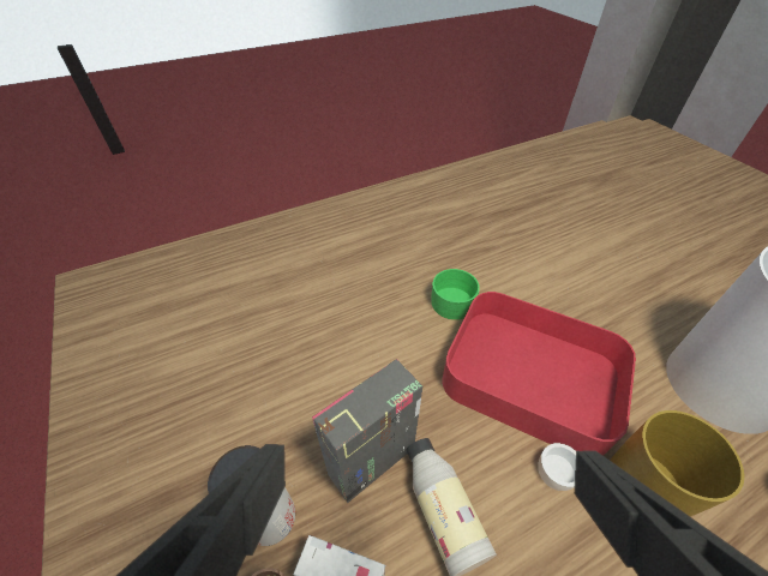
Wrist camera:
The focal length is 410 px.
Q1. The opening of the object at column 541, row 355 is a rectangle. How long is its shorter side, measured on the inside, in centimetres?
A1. 16.0

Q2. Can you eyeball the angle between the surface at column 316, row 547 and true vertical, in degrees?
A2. 90

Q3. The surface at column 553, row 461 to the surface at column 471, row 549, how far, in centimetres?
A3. 15.8

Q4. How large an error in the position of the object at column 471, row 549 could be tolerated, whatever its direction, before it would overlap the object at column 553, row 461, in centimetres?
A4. 9.4

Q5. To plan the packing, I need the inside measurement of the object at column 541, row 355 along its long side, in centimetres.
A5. 21.0

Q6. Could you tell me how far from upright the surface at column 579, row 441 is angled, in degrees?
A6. 0

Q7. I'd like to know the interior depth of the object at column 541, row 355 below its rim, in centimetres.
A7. 4.9

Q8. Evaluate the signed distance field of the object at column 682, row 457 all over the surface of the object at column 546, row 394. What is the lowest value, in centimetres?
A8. 0.5

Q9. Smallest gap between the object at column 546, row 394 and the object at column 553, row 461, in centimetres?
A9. 0.5

